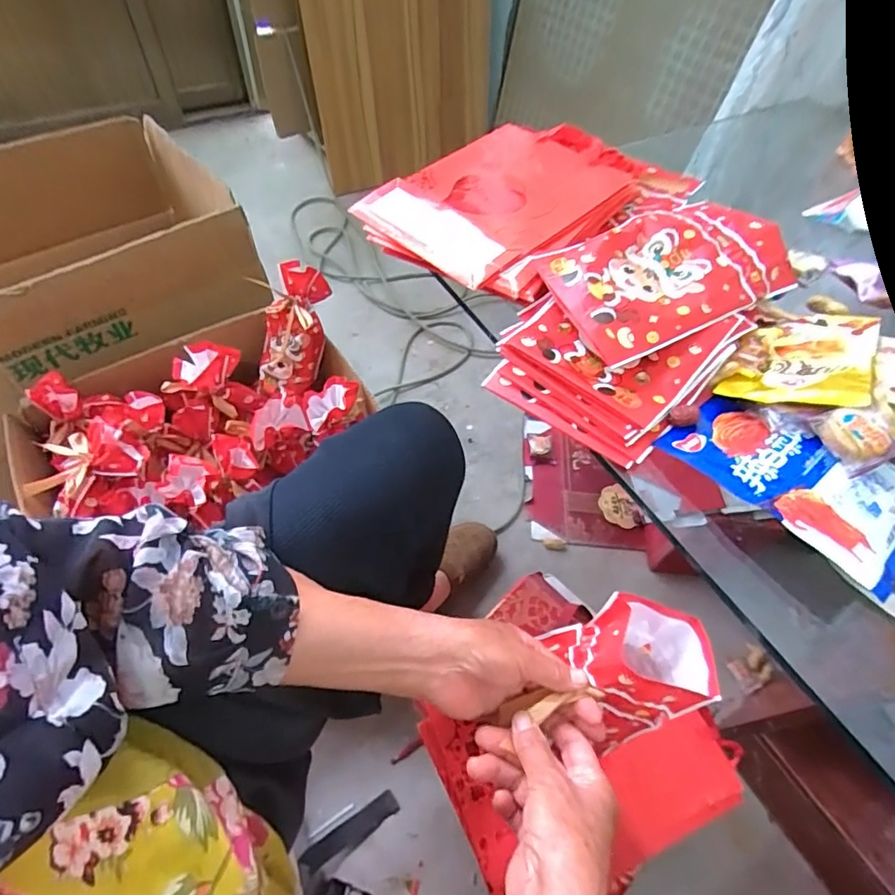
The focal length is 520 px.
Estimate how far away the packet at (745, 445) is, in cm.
40.7
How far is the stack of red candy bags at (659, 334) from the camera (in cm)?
47.9
